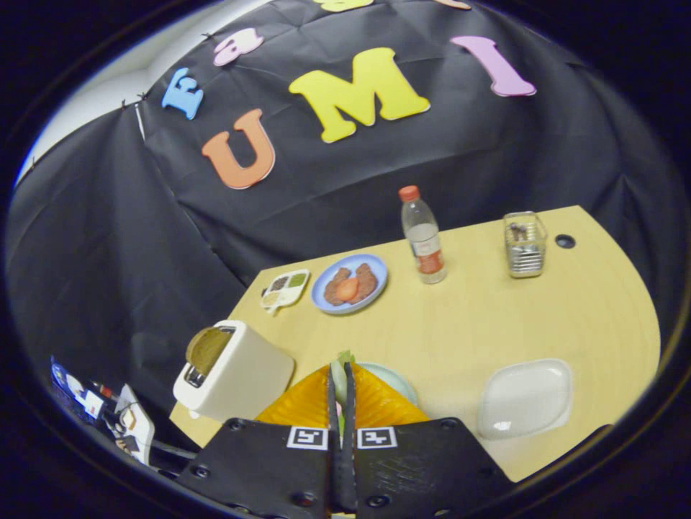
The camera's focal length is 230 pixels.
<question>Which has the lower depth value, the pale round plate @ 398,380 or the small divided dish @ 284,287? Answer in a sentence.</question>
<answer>Looking at the pale round plate @ 398,380 and the small divided dish @ 284,287, what sits nearer the lens is the pale round plate.</answer>
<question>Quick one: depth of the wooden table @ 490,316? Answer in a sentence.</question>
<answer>The z-distance from the camera to the wooden table @ 490,316 is 34.6 centimeters.</answer>
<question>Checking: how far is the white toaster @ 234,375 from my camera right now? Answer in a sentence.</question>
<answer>The white toaster @ 234,375 sits 29.4 centimeters from the camera.</answer>
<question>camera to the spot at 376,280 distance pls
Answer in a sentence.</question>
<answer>In camera coordinates, the spot at 376,280 has a depth of 54.4 centimeters.</answer>
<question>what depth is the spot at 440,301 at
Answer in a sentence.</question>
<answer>The spot at 440,301 appears at a camera distance of 43.5 centimeters.</answer>
